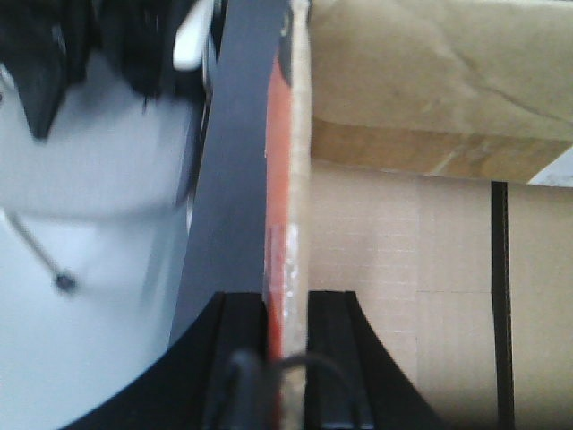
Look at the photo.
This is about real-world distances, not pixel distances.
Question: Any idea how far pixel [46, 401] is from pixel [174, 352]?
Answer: 1249 millimeters

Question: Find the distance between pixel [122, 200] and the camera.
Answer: 851 millimeters

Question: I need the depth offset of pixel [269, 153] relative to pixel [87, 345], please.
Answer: -983 millimeters

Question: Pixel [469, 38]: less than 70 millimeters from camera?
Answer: No

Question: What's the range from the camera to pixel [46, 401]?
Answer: 1097 millimeters

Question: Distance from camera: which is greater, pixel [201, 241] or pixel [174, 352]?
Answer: Pixel [201, 241]

